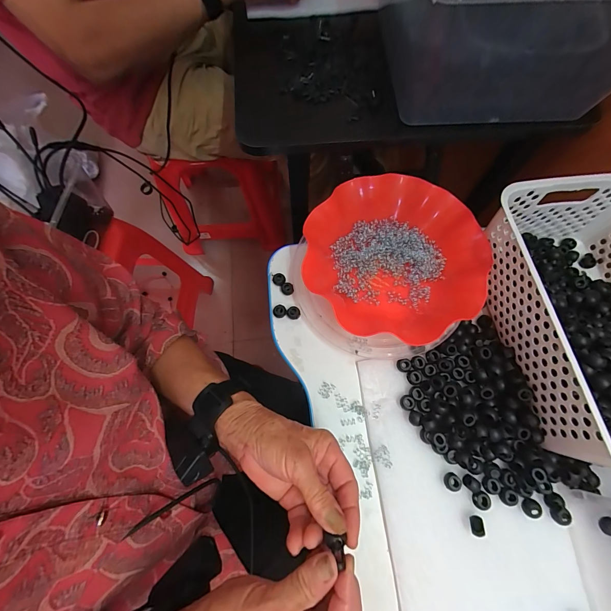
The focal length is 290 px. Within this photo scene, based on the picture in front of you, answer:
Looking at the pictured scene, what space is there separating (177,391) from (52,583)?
15.6cm

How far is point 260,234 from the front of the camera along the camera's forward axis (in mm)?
1063

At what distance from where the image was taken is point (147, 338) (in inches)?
13.46

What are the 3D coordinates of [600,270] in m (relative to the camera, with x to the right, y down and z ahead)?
(0.416, -0.050, 0.408)

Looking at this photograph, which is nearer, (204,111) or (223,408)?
(223,408)

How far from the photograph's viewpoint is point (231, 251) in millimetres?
1145

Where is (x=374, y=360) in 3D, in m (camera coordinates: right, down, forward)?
(0.089, 0.070, 0.378)

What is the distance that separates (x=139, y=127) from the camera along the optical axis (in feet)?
2.013

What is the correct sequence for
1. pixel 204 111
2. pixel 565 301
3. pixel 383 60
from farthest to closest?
pixel 204 111 > pixel 383 60 > pixel 565 301

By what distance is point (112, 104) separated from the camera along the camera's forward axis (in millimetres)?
585

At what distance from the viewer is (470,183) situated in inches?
21.95

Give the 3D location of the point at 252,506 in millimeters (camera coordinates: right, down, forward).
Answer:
(-76, 291, 437)

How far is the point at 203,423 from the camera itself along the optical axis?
31.2 centimetres

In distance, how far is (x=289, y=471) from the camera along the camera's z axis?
25.9cm

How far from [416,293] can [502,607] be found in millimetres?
336

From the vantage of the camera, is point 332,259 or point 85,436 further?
point 332,259

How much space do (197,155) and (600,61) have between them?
27.58 inches

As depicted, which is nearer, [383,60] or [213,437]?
[213,437]

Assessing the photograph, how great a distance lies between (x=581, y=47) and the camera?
0.959ft

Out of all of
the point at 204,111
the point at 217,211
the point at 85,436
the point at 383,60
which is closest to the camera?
the point at 85,436

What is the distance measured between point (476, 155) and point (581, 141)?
0.132m

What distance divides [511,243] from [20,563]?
19.73 inches

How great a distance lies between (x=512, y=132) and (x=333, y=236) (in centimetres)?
29.0
